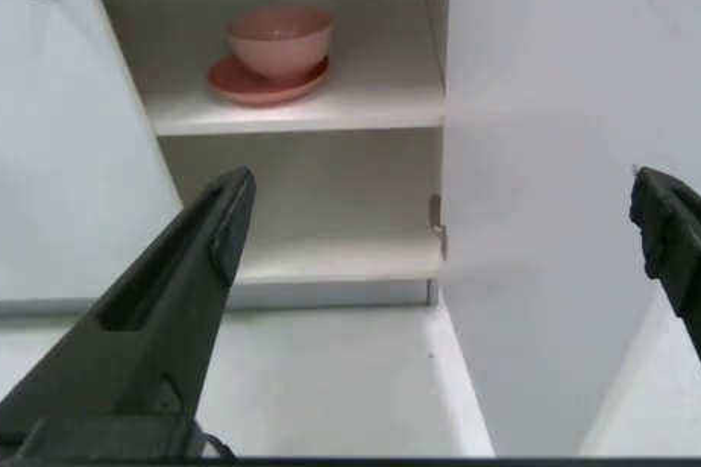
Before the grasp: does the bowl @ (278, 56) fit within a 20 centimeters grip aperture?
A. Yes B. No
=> A
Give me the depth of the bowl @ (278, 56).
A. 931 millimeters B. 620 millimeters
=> B
